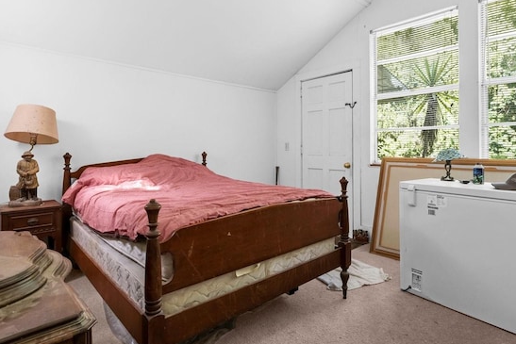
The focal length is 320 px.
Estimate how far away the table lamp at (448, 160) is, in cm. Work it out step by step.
Edges: (448, 147), (448, 181)
True size ≈ 27.4 cm
Size in pixels = 181 - 147 = 34 px
Distance from the camera = focal length × true size / size in pixels = 320 × 27.4 / 34 = 257.9 cm
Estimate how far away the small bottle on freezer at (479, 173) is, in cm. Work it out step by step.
Edges: (479, 163), (478, 184)
True size ≈ 15.8 cm
Size in pixels = √((479 - 478)² + (184 - 163)²) = 21 px
Distance from the camera = focal length × true size / size in pixels = 320 × 15.8 / 21 = 240.8 cm
